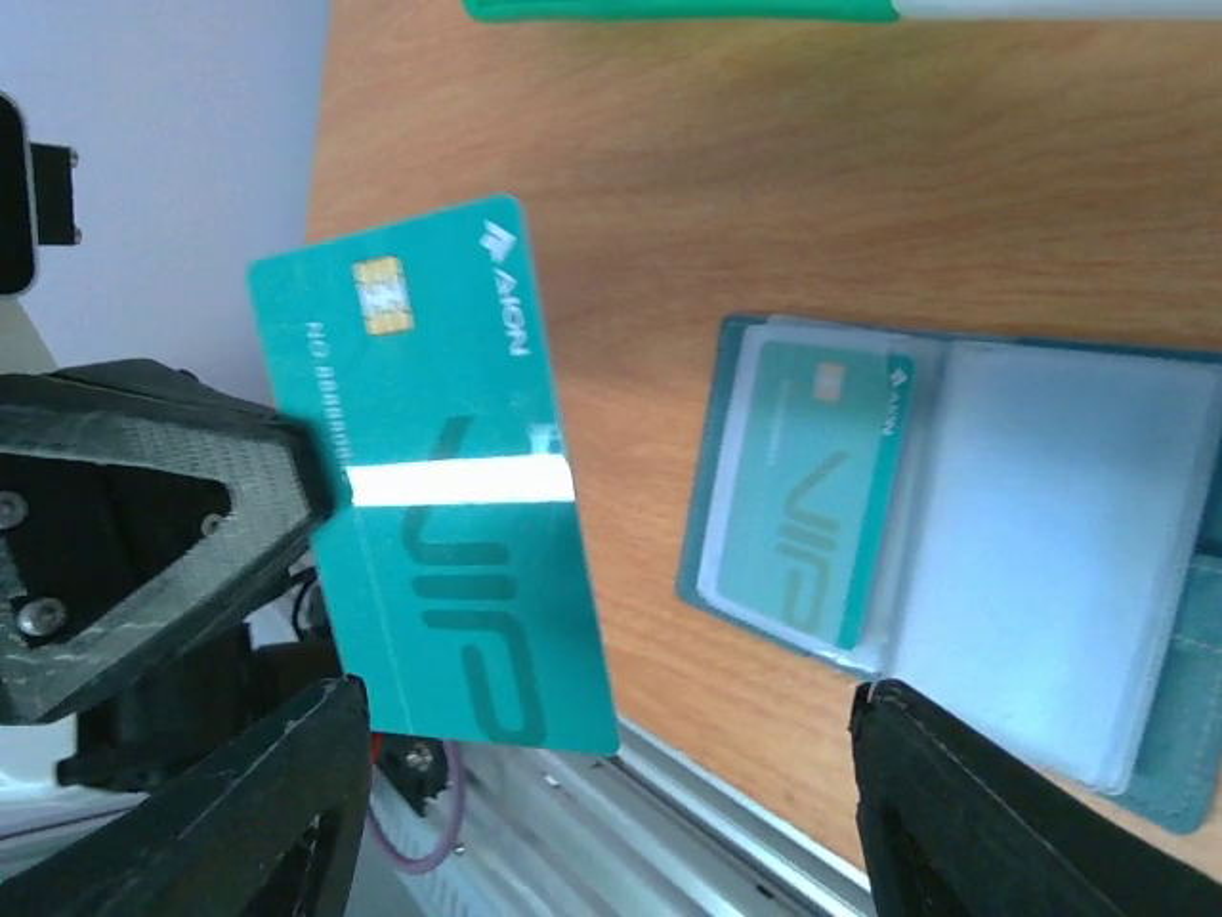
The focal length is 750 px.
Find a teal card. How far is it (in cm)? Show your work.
Location: (816, 467)
Edges: (783, 623), (839, 350)
Apparent size = √((839 − 783)² + (623 − 350)²) = 279 px
True size ≈ 8.4 cm
Distance from the camera = focal length × true size ÷ apparent size = 750 × 8.4 ÷ 279 = 22.6 cm
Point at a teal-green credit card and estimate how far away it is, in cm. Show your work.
Location: (405, 342)
Edges: (383, 227), (476, 740)
Apparent size = √((476 − 383)² + (740 − 227)²) = 521 px
True size ≈ 8.2 cm
Distance from the camera = focal length × true size ÷ apparent size = 750 × 8.2 ÷ 521 = 11.8 cm
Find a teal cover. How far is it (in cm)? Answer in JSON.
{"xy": [1173, 784], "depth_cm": 15.9}
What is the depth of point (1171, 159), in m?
0.170
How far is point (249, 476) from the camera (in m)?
0.120
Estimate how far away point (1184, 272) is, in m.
0.167
